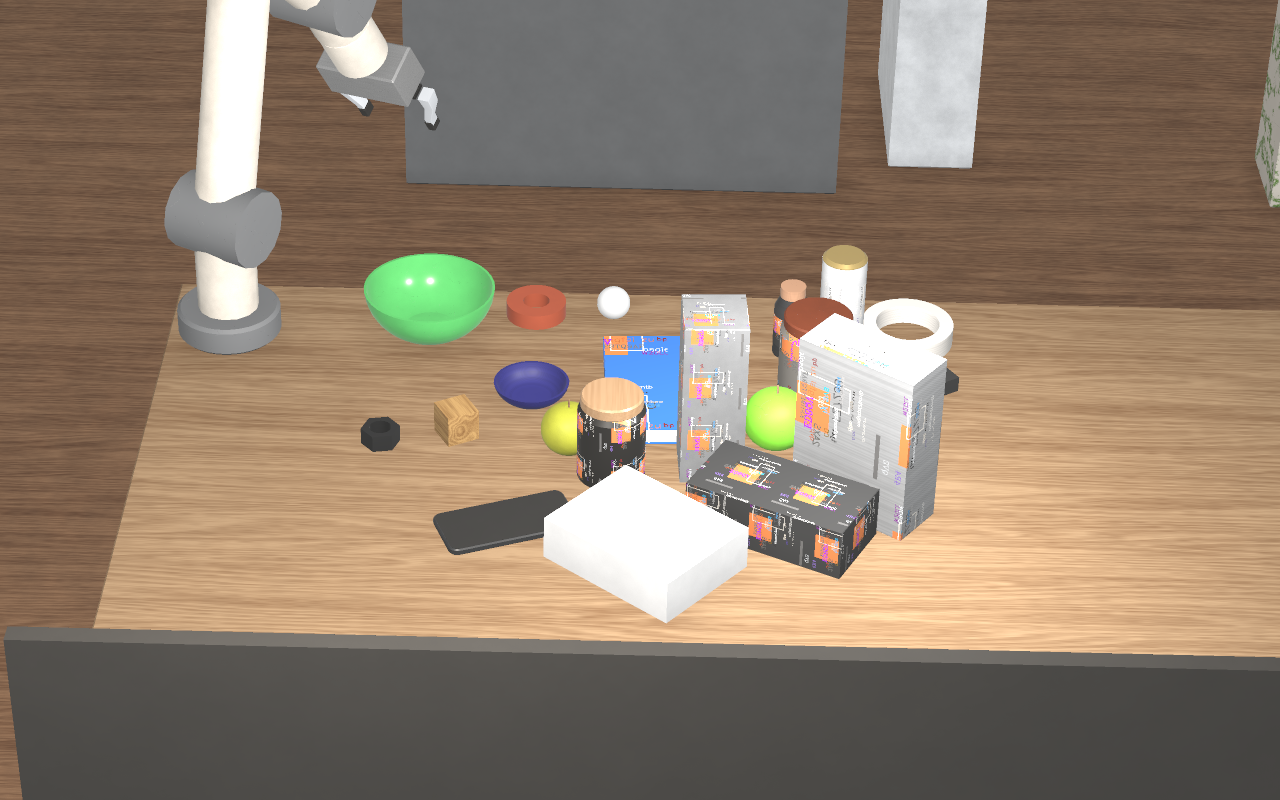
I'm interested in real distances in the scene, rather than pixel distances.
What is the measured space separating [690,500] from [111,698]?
744 millimetres

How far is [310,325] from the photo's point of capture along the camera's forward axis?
369.8 centimetres

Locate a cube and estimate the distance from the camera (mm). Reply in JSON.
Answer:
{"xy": [456, 420], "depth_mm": 3477}

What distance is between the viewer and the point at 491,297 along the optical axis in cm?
364.9

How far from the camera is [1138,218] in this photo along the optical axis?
18.354ft

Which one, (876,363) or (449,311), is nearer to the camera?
(876,363)

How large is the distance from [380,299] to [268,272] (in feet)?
5.627

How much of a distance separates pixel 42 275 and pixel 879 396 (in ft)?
8.038

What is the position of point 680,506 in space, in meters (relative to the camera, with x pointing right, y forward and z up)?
(0.044, 3.315, -0.115)

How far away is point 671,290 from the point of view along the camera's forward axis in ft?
17.570

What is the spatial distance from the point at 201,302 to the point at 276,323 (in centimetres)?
9.2

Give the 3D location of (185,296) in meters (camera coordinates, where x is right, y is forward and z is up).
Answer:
(-0.543, 3.681, 0.124)

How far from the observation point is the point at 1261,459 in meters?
3.505

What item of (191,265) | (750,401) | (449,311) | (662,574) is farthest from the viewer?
(191,265)

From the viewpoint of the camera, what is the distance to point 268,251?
361.6cm

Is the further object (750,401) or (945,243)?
(945,243)

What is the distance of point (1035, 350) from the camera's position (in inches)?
145.08

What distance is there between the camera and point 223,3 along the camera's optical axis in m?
3.464
